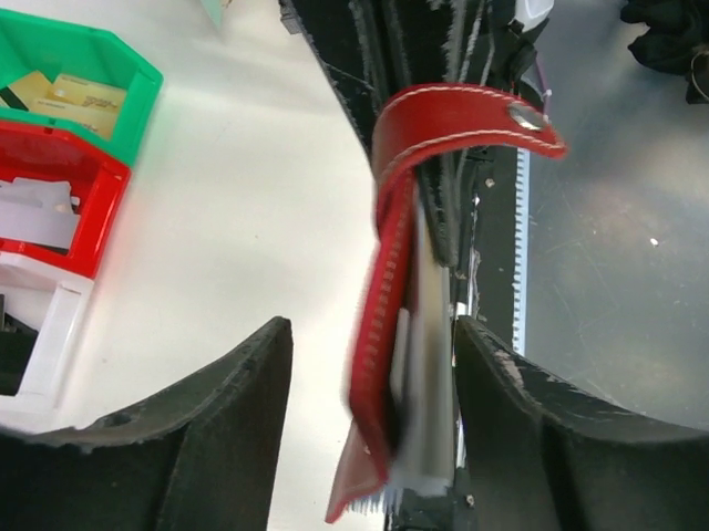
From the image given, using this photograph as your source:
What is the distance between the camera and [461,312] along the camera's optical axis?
51.2 centimetres

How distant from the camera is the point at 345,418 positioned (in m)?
0.46

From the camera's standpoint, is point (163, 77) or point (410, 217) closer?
point (410, 217)

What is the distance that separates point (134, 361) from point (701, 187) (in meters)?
0.72

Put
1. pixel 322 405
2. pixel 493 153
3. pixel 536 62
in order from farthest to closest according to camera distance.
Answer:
1. pixel 536 62
2. pixel 493 153
3. pixel 322 405

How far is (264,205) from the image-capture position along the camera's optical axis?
1.729 ft

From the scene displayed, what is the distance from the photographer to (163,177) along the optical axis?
1.715ft

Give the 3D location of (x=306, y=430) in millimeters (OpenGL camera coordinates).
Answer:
(-45, -157, -455)

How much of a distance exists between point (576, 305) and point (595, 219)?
12.1 centimetres

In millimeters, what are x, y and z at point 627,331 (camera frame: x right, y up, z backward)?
(313, -76, -531)

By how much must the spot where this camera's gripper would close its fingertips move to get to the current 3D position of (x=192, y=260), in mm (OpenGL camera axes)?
(-170, 24, -347)

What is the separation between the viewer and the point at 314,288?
19.82 inches

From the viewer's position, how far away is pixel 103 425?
75 mm

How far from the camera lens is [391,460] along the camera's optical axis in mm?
101

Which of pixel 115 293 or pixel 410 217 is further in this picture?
pixel 115 293

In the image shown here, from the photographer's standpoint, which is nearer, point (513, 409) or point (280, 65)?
point (513, 409)

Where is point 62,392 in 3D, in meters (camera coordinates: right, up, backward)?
(-0.262, -0.114, -0.440)

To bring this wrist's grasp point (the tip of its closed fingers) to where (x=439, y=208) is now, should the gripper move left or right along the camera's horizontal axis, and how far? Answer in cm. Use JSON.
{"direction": "right", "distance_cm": 1.8}

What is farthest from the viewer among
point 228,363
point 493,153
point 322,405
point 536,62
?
point 536,62

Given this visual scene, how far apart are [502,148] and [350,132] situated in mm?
190

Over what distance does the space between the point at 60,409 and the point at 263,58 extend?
0.44 metres

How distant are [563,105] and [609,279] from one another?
0.814 feet

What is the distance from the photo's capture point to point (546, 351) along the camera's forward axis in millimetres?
509

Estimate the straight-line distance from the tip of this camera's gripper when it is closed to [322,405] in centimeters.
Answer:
33.8

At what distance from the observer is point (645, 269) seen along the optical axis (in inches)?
22.13

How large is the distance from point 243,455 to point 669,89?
808 mm

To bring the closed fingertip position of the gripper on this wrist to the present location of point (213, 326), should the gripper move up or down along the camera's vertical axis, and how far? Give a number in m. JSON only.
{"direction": "down", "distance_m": 0.041}
